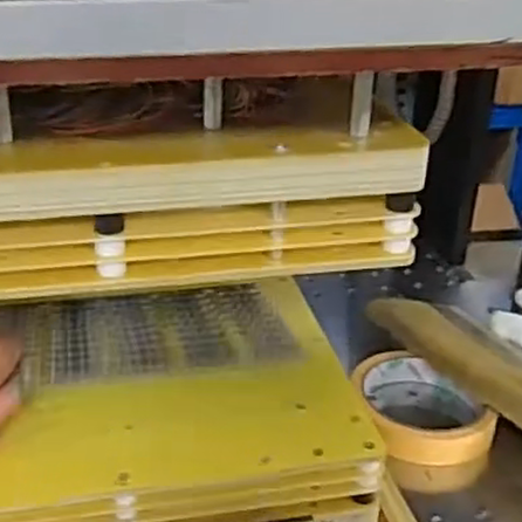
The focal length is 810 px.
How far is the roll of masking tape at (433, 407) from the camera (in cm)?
52.7
